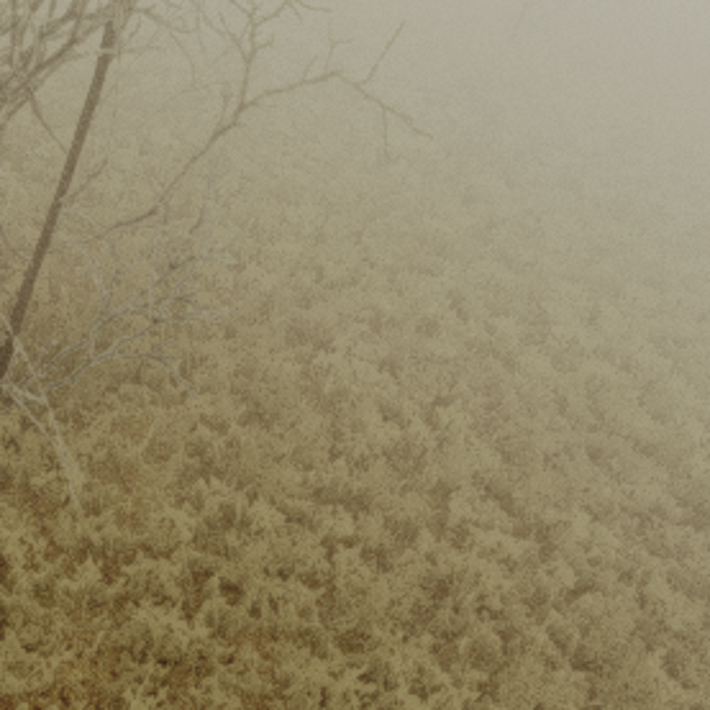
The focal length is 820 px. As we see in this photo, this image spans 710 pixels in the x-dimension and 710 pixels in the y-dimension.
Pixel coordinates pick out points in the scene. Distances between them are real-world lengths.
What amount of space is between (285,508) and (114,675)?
2.56 m

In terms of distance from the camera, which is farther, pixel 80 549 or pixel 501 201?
pixel 501 201

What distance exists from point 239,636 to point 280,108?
1161 centimetres

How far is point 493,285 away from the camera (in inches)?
555

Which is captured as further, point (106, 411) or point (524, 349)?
point (524, 349)

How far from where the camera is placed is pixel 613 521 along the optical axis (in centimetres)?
1107

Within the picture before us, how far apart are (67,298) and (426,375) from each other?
4.78 meters

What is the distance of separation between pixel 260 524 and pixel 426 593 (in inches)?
68.6

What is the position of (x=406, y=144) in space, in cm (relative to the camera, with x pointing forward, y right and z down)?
(1711, 99, -443)

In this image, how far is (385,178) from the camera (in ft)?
51.0

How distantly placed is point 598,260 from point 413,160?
3885mm

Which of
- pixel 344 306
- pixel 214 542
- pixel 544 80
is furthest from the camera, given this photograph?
pixel 544 80

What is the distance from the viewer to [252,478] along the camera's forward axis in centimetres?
918

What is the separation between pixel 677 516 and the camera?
11502 mm

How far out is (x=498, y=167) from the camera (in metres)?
18.0

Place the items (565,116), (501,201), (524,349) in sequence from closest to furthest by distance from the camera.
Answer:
(524,349) → (501,201) → (565,116)

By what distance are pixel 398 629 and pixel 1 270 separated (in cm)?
640

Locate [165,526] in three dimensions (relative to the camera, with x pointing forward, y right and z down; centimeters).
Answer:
(840, -195, 168)

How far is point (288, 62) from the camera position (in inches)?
714

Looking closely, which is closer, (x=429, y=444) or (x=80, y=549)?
(x=80, y=549)

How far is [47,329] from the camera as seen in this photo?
31.8ft

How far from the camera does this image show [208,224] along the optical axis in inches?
287

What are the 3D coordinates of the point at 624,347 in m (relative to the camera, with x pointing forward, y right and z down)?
(13.94, 3.99, -0.26)
